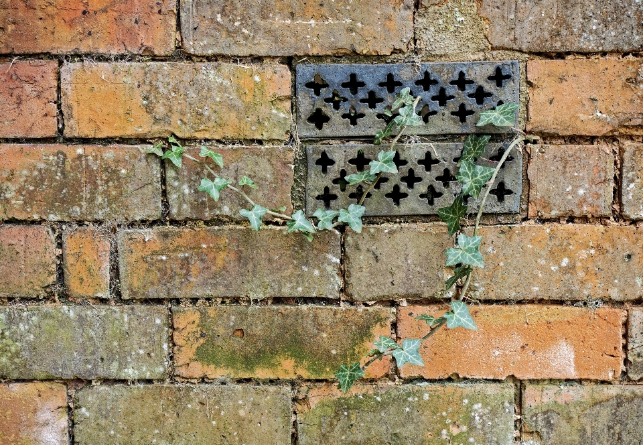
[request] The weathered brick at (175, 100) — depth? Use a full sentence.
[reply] The range from the camera to the weathered brick at (175, 100) is 23.4 inches.
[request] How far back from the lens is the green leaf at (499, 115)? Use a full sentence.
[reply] The green leaf at (499, 115) appears at a camera distance of 22.6 inches.
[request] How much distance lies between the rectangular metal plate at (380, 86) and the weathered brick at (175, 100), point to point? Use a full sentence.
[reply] The distance separating the rectangular metal plate at (380, 86) and the weathered brick at (175, 100) is roughly 8.0 inches.
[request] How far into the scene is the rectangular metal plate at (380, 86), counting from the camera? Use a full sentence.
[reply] The camera depth at the rectangular metal plate at (380, 86) is 23.5 inches.
